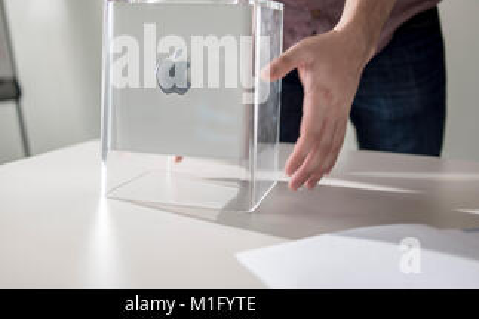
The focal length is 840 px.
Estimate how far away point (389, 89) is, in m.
1.483
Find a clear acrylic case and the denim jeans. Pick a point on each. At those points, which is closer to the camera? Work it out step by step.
Clear acrylic case: pixel (190, 100), depth ≈ 94.3 cm
Denim jeans: pixel (392, 94), depth ≈ 148.3 cm
Compare the depths: 94.3 < 148.3
Closer: clear acrylic case
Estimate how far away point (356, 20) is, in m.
0.984
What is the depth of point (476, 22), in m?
1.870
